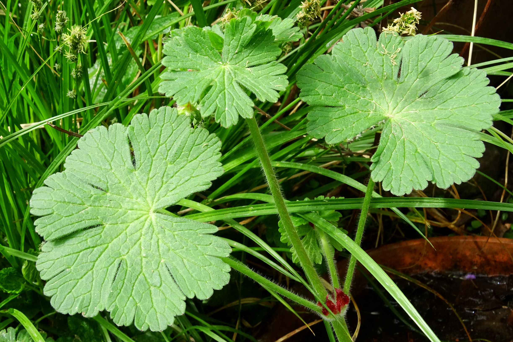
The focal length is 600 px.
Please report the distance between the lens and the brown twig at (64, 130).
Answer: 301 mm
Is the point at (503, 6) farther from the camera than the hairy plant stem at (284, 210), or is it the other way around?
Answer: the point at (503, 6)
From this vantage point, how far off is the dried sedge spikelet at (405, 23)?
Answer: 292 mm
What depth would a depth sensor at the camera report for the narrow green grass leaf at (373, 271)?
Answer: 282 mm
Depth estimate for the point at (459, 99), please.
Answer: 271 mm
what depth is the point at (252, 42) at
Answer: 253 mm
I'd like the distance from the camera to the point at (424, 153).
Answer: 262 mm
